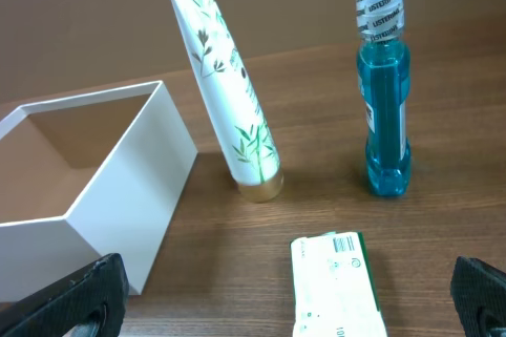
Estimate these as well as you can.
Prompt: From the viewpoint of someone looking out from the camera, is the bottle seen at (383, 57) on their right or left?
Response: right

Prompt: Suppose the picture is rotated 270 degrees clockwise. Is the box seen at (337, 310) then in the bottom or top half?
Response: top

